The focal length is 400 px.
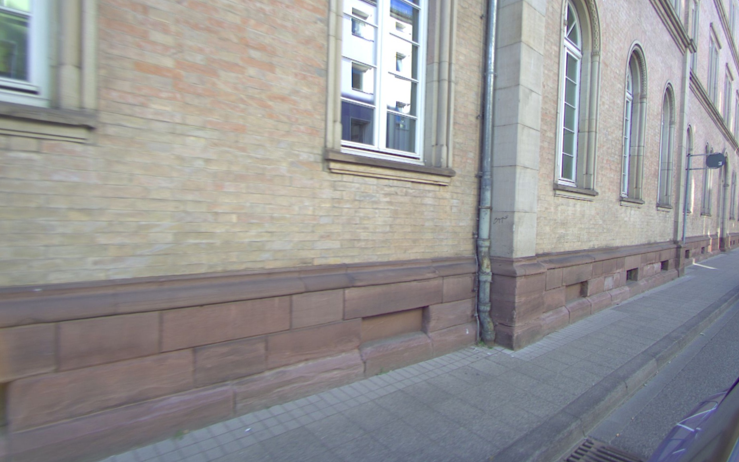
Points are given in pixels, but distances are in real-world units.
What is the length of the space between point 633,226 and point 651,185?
4.91 ft

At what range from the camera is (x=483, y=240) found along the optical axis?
14.5ft

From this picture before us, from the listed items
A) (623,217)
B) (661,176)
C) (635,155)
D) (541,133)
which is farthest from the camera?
(661,176)

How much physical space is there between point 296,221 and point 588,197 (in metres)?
4.88

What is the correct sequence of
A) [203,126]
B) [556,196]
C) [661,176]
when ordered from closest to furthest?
[203,126]
[556,196]
[661,176]

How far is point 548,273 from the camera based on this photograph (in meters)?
4.93

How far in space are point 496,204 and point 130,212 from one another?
351 centimetres

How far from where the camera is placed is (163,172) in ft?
7.99

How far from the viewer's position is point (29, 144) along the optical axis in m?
2.01

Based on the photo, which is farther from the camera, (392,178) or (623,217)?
(623,217)

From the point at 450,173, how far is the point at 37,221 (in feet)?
10.9

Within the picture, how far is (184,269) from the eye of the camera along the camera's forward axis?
8.28ft

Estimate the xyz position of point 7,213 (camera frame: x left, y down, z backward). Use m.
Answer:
(1.80, -0.08, -1.98)

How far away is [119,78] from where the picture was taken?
225 centimetres

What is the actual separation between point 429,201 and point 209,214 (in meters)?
2.15

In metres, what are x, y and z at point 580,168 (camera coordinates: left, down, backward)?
(-3.25, -0.93, -6.18)

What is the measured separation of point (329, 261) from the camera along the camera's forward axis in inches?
129

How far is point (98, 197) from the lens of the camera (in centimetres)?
221

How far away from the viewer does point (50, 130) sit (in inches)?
81.0

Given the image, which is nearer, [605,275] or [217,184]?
[217,184]

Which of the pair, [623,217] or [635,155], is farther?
[635,155]

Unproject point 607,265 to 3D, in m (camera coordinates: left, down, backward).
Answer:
(-3.77, 0.52, -6.37)

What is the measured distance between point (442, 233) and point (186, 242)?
248 centimetres
